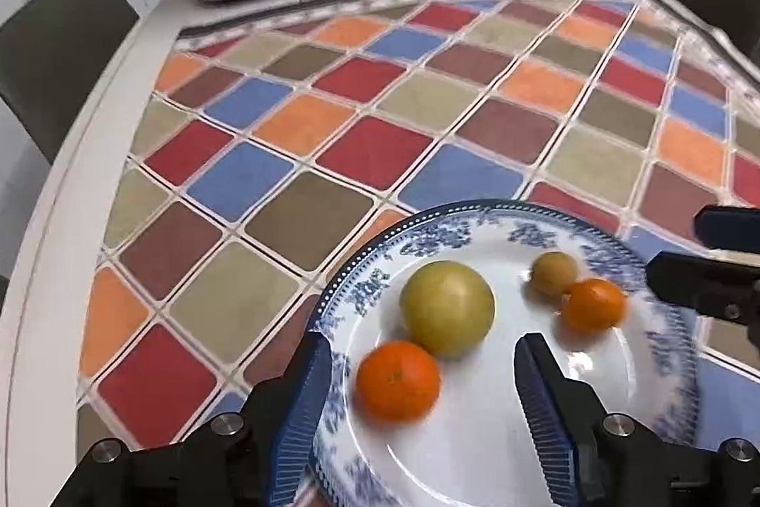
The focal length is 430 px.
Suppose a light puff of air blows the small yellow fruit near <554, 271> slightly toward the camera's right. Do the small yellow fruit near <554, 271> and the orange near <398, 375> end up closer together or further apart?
further apart
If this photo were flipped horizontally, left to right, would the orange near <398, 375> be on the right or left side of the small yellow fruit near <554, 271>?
right
